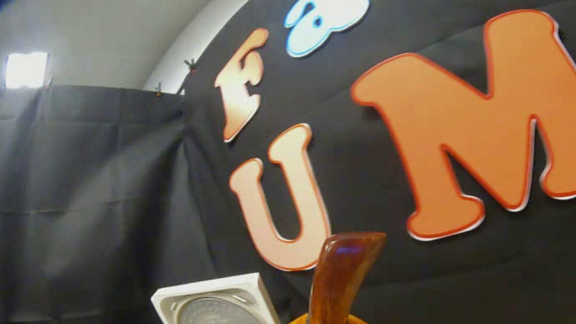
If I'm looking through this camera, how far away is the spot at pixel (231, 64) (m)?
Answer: 0.745 m
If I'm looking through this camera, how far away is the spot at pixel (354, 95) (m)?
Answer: 0.420 m
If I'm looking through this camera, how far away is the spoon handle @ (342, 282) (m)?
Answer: 0.093 m
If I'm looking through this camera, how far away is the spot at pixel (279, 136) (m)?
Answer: 0.542 m
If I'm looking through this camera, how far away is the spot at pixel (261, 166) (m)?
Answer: 0.586 m
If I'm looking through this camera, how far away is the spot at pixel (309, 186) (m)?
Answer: 0.481 m
